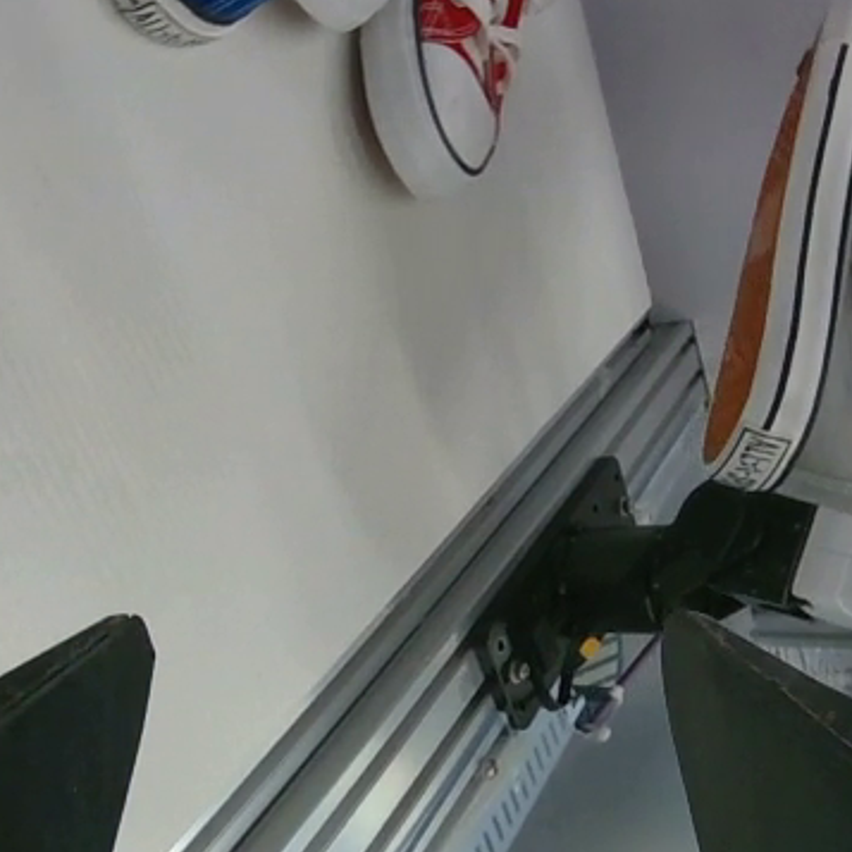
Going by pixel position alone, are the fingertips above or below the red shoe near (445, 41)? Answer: Below.
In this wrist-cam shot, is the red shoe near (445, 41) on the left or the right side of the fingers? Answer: Right.
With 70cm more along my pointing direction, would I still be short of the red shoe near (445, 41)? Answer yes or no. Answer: No.
